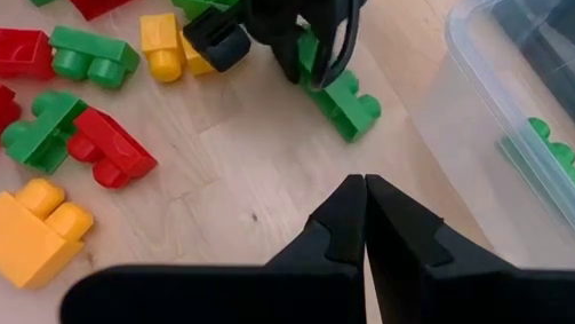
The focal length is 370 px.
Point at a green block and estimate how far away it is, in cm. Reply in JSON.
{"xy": [94, 56], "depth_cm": 31.9}
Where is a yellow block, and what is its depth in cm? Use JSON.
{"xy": [25, 230], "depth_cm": 26.4}
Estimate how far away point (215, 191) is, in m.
0.319
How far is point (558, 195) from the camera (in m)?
0.204
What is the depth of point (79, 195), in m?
0.304
